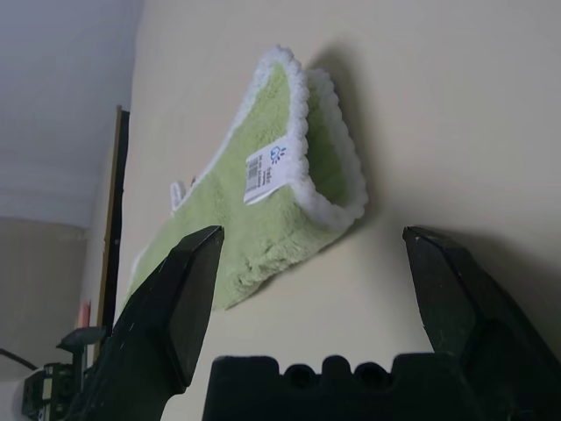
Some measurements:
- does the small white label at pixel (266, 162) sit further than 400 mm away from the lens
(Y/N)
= N.
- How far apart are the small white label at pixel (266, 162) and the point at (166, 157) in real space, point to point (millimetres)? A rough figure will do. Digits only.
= 379
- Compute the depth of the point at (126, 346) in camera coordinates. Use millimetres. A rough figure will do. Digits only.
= 71
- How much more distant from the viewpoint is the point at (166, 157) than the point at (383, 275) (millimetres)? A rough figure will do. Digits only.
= 371
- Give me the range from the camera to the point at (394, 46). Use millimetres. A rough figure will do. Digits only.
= 149
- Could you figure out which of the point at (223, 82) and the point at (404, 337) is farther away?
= point at (223, 82)
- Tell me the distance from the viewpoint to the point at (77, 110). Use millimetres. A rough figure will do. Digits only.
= 1494
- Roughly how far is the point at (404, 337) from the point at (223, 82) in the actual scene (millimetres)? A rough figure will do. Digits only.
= 289
